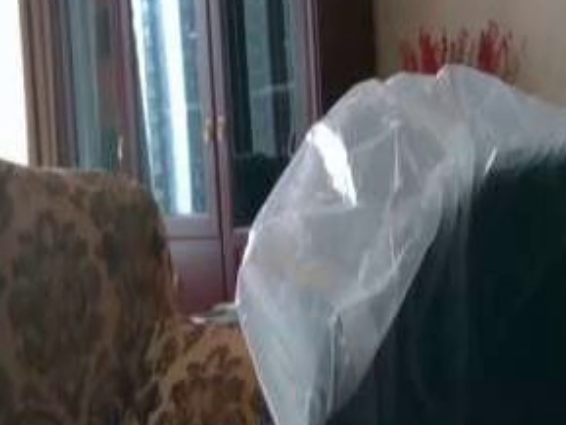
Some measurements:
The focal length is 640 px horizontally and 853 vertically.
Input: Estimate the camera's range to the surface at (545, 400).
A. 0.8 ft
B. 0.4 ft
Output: A. 0.8 ft
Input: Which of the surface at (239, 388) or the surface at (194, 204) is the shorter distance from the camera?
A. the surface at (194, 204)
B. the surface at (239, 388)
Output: B. the surface at (239, 388)
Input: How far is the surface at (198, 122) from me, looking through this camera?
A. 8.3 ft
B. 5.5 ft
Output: A. 8.3 ft
